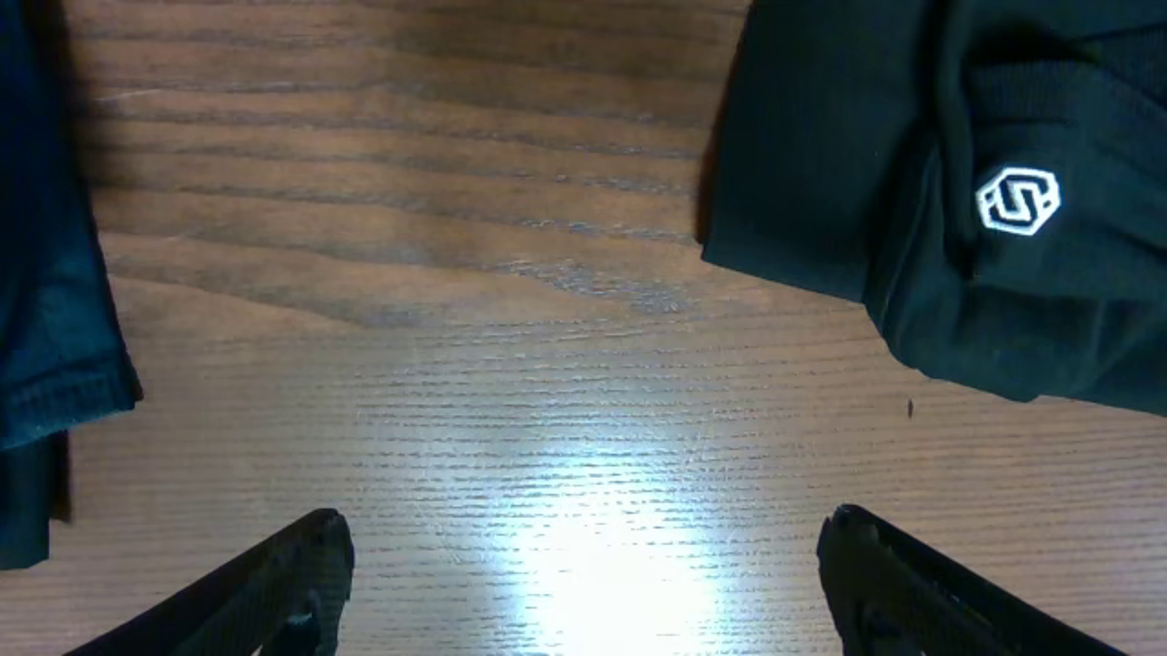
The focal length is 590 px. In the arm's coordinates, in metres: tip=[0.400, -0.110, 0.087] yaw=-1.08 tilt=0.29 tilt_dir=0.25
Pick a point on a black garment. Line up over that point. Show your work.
Black garment: at (901, 99)
Where the gripper would land: (563, 383)
Gap right in the image: about 0.098 m
Gap up in the image: about 0.088 m
Image right, in the arm's axes = (cos(yaw), sin(yaw)) = (cos(-1.08), sin(-1.08)) = (0.471, -0.882)
Image up, in the arm's axes = (-sin(yaw), cos(yaw)) = (0.882, 0.471)
Move = gap right * image right + gap up * image up = 0.098 * (0.471, -0.882) + 0.088 * (0.882, 0.471) = (0.124, -0.045) m
Goal = tip + move = (0.400, -0.110) + (0.124, -0.045) = (0.524, -0.155) m
Distance to move = sqrt(0.124^2 + (-0.045)^2) = 0.132 m
Lined up already (within 0.02 m)? 0.132 >= 0.02, so no
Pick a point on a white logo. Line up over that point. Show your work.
White logo: at (1018, 197)
Where the gripper would land: (563, 383)
Gap right in the image: about 0.113 m
Gap up in the image: about 0.059 m
Image right, in the arm's axes = (cos(yaw), sin(yaw)) = (cos(-1.08), sin(-1.08)) = (0.471, -0.882)
Image up, in the arm's axes = (-sin(yaw), cos(yaw)) = (0.882, 0.471)
Move = gap right * image right + gap up * image up = 0.113 * (0.471, -0.882) + 0.059 * (0.882, 0.471) = (0.105, -0.072) m
Goal = tip + move = (0.400, -0.110) + (0.105, -0.072) = (0.505, -0.182) m
Distance to move = sqrt(0.105^2 + (-0.072)^2) = 0.127 m
Lined up already (within 0.02 m)? 0.127 >= 0.02, so no
